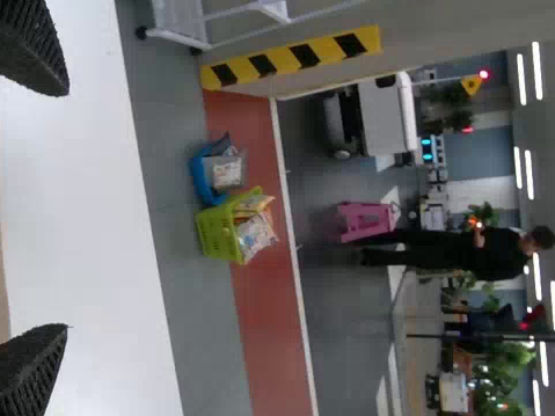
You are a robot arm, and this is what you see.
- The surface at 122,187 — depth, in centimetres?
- Approximately 32.9 cm.
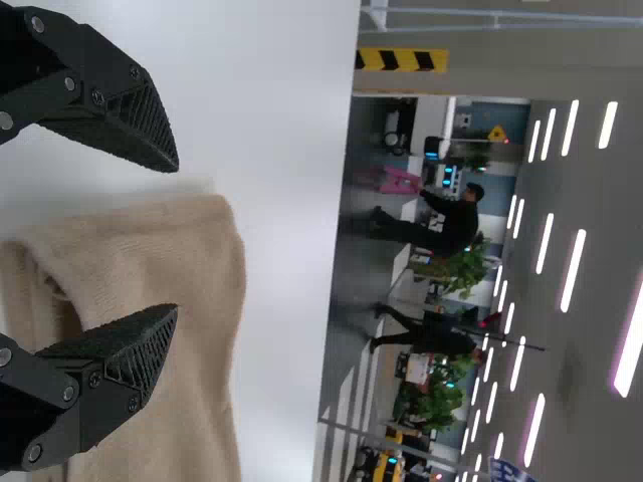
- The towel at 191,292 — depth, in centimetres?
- Approximately 29.3 cm.
